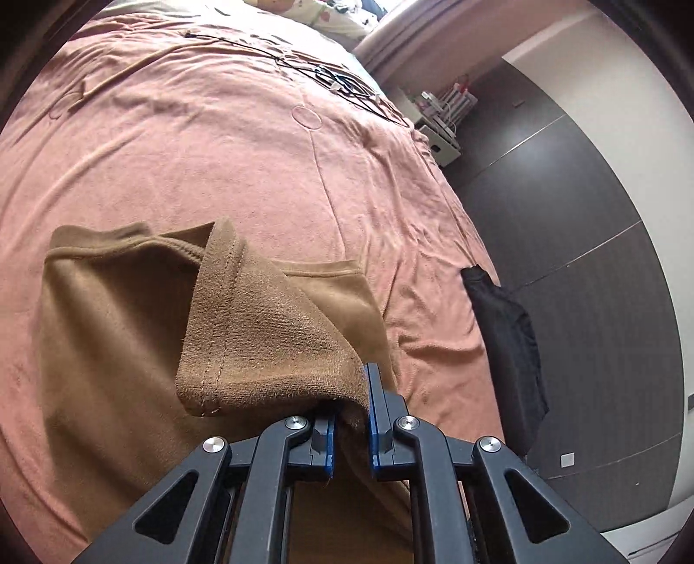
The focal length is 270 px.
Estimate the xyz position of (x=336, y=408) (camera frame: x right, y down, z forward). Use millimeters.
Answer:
(-4, 40, 92)

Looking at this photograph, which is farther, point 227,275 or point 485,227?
point 485,227

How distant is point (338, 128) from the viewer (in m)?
0.388

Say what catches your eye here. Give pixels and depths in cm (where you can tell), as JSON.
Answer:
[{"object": "black garment", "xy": [503, 343], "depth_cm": 42.1}, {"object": "brown garment", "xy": [130, 347], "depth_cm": 11.9}, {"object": "dark floor", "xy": [586, 195]}, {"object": "pink bed cover", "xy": [239, 152], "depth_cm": 25.0}]

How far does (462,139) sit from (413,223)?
1.443 metres

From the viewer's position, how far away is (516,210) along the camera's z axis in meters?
1.192

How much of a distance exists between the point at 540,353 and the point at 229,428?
4.894 ft

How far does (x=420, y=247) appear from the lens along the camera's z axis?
0.395 m

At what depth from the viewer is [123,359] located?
11.2 cm

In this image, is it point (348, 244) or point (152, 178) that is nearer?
point (152, 178)

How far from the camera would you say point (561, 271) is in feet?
3.399

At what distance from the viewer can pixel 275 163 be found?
10.91 inches

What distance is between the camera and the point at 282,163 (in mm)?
285

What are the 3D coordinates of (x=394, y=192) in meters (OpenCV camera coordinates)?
(0.078, -0.178, 0.412)

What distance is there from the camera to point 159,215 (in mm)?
171

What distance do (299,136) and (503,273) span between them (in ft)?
4.401

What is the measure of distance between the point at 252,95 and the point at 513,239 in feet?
4.599

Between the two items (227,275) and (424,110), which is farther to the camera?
(424,110)
